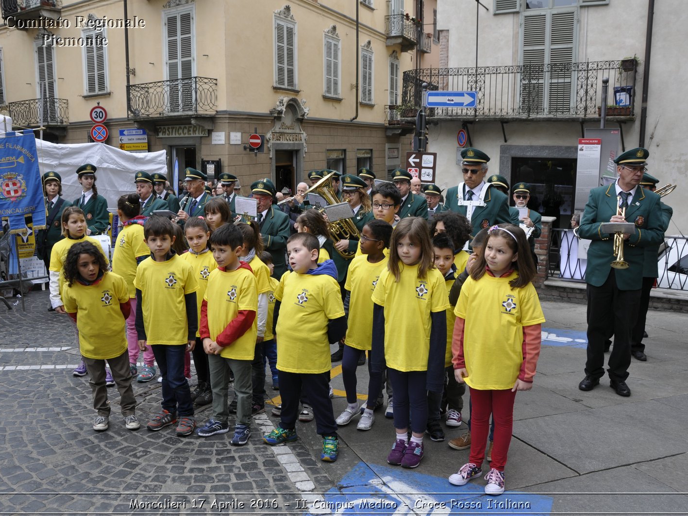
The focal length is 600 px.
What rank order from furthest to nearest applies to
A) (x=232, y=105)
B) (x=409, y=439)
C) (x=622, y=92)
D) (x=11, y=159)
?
(x=232, y=105), (x=622, y=92), (x=11, y=159), (x=409, y=439)

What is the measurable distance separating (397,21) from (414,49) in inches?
120

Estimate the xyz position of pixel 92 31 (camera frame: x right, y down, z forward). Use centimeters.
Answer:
(-885, -797, 2078)

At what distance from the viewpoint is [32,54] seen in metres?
22.9

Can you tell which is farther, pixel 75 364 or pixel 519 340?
pixel 75 364

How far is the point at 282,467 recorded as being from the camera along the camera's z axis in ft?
13.9

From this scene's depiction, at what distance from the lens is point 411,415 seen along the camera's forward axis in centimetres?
428

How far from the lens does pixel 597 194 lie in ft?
19.2

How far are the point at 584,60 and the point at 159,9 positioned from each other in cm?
1352

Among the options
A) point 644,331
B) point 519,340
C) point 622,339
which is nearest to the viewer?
point 519,340

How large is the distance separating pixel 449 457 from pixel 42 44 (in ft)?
78.1

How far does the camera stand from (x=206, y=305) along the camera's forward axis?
15.6ft

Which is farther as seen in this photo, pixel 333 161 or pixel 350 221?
pixel 333 161

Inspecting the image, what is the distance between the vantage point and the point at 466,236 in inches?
190

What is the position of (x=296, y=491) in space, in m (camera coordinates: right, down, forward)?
(-0.31, 1.54, 3.92)

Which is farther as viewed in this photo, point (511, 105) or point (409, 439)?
point (511, 105)

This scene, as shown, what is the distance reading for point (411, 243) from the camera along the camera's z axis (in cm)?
420

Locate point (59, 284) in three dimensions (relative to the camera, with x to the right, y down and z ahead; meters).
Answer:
(-2.69, 0.25, 5.59)

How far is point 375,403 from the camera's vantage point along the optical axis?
4929 mm

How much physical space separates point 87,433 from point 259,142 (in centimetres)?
1572

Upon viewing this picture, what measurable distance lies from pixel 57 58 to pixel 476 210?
2116 centimetres

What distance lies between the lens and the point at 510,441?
4.30 meters

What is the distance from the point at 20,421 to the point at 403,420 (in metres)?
3.26
